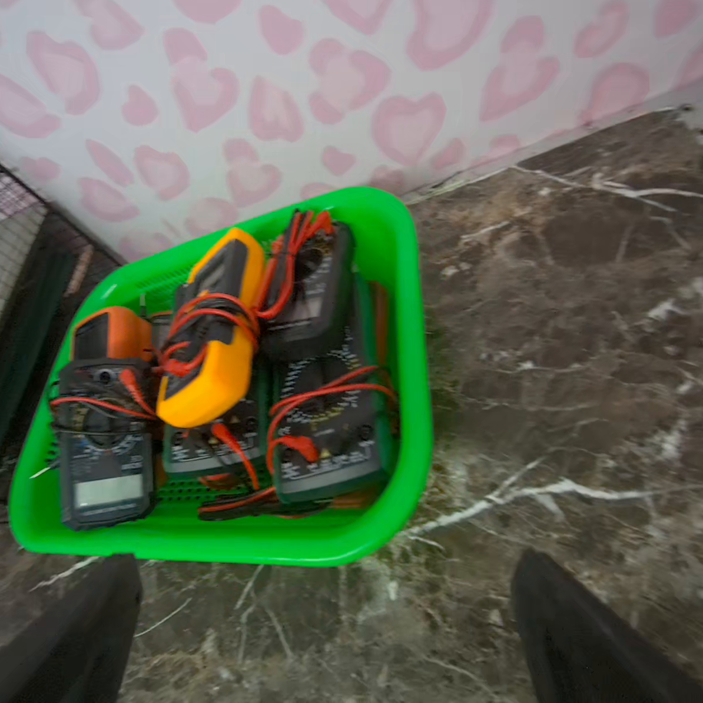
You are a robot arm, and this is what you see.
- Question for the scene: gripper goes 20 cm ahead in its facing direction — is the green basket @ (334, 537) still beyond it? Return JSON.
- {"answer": false}
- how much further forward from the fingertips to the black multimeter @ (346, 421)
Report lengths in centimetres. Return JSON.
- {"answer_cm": 14.8}
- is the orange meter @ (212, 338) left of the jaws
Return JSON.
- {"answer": true}
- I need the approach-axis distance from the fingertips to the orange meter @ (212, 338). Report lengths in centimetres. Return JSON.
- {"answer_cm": 16.4}
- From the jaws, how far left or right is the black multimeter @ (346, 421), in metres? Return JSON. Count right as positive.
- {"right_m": 0.013}
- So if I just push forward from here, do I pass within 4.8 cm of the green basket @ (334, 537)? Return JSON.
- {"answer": false}
